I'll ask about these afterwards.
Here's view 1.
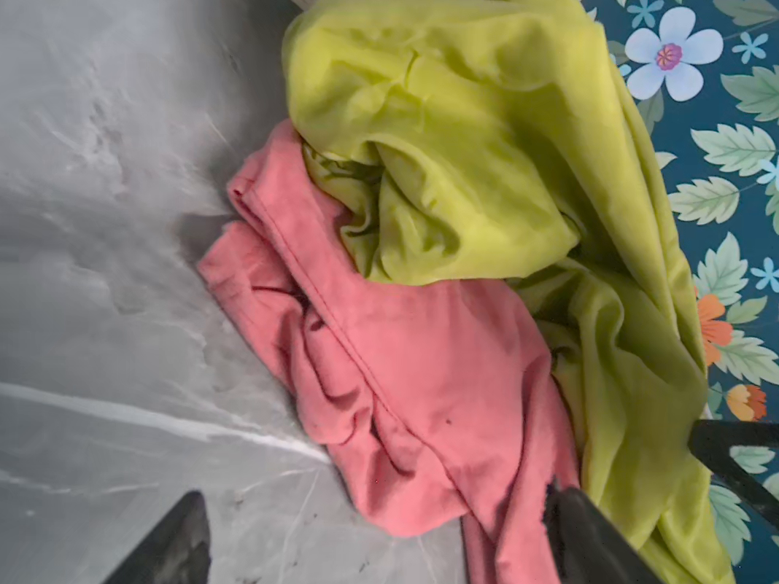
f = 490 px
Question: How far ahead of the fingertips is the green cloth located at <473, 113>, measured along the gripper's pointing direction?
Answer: 16.4 cm more.

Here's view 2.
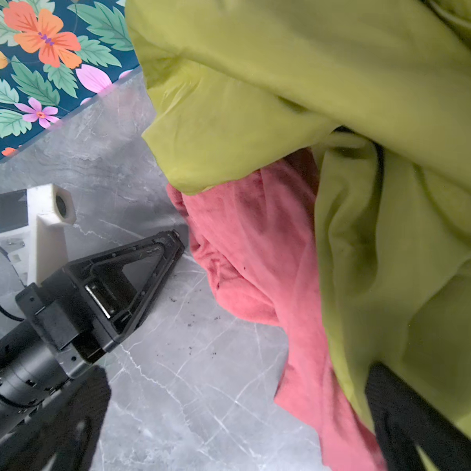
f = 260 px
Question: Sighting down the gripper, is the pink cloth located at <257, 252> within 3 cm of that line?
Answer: Yes

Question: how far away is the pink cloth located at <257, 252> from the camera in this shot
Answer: It's roughly 17.5 cm from the lens.

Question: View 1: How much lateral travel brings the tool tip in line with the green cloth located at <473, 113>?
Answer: 4.2 cm to the right, more or less.

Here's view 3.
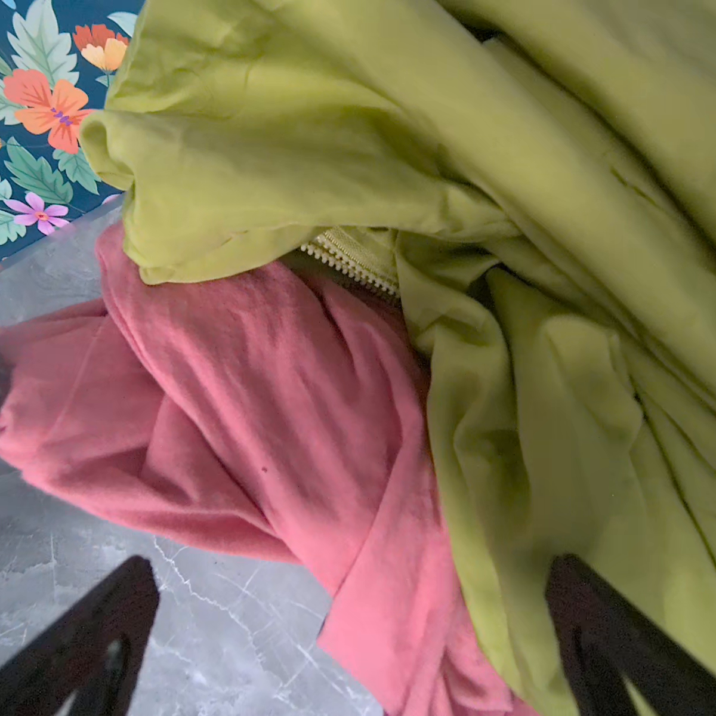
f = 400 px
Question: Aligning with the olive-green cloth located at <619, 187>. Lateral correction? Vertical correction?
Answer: Just 7.4 cm to the right and 7.5 cm up.

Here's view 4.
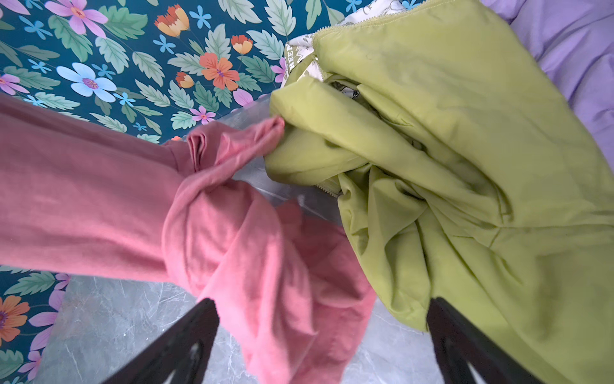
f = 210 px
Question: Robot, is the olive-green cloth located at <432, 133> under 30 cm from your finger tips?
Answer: Yes

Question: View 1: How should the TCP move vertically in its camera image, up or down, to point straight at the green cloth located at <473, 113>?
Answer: Camera frame says up.

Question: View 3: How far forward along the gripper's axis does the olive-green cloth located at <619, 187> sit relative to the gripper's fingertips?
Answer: The olive-green cloth located at <619, 187> is 5.2 cm ahead.

